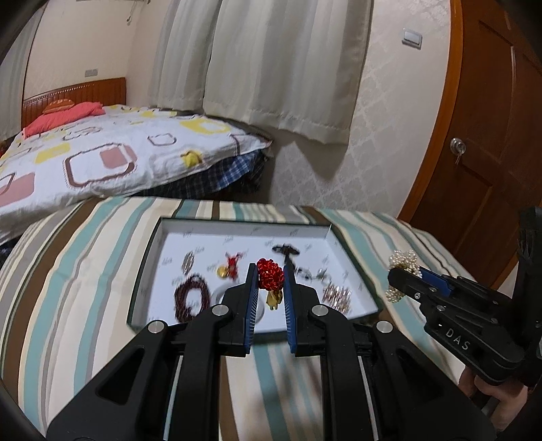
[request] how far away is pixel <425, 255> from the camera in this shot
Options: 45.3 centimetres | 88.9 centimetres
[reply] 45.3 centimetres
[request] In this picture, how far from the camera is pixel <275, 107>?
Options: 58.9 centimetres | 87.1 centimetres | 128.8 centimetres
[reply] 87.1 centimetres
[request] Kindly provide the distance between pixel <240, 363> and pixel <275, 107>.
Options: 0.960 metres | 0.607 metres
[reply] 0.960 metres
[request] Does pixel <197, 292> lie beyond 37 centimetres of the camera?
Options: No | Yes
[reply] No
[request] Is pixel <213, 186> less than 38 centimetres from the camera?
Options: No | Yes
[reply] No
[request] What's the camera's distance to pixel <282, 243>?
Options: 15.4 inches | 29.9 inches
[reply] 15.4 inches
